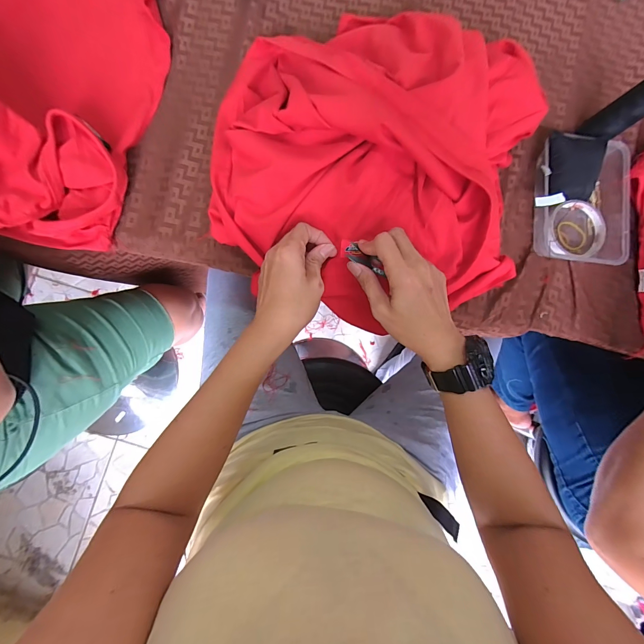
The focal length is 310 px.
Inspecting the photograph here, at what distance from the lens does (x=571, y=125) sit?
0.442m

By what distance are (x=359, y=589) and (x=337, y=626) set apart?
0.027 meters

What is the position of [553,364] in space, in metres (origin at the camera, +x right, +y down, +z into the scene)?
(0.454, 0.080, 0.595)

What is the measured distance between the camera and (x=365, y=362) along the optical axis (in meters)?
1.069

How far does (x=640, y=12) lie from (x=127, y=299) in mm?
963

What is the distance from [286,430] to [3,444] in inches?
16.40

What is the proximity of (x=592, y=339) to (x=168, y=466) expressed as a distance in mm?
564

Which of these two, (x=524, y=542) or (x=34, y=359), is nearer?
(x=524, y=542)

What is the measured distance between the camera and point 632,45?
44.5 centimetres

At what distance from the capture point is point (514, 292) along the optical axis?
1.393 ft

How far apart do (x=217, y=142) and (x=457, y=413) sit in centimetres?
42.0

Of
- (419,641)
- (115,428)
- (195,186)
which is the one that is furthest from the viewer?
(115,428)

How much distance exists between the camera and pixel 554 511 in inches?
12.10

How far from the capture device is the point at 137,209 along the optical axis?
39.5 cm

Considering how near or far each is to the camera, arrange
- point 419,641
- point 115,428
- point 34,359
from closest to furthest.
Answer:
point 419,641
point 34,359
point 115,428

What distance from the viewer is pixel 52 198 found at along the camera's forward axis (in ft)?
1.185

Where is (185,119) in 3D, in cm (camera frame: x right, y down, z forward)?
(-18.0, -27.1, 40.4)

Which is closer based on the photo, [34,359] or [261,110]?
[261,110]

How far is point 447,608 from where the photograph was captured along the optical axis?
213mm

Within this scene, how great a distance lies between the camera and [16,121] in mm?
345

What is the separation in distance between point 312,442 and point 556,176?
1.569 feet

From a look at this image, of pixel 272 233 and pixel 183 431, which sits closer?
pixel 183 431

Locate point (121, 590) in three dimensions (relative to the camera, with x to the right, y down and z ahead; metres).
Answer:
(-0.142, 0.189, 0.232)
